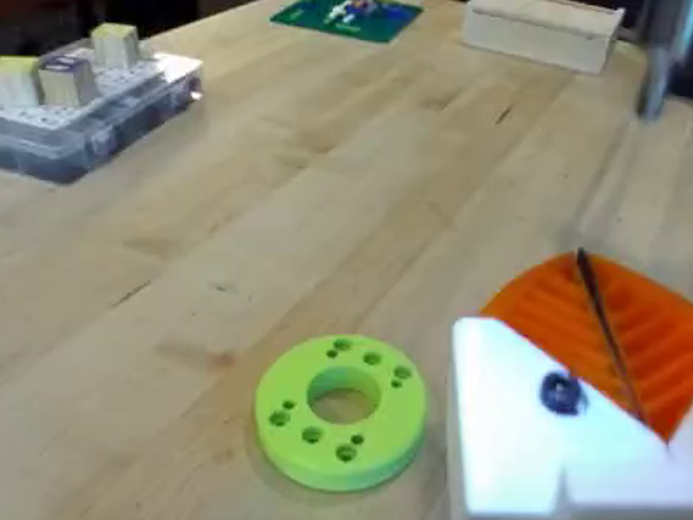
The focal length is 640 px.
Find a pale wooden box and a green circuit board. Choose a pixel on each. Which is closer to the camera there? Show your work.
Pale wooden box: at (545, 21), depth ≈ 84.7 cm
Green circuit board: at (347, 11), depth ≈ 95.8 cm
Compare the depths: 84.7 < 95.8
Closer to the camera: pale wooden box
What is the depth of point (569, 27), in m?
0.836
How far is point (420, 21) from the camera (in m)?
0.951
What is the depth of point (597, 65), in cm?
83.9
